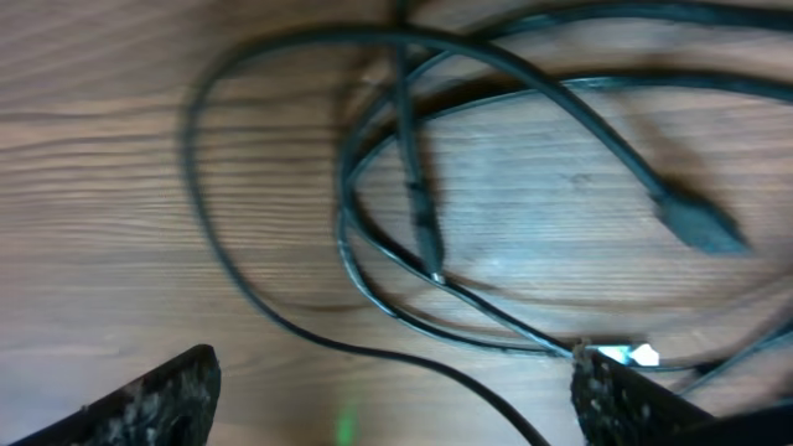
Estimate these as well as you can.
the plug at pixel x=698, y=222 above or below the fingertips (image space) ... above
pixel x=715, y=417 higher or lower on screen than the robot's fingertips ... lower
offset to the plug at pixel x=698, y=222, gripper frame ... right: 3.9 inches / up: 0.6 inches / forward: 1.9 inches
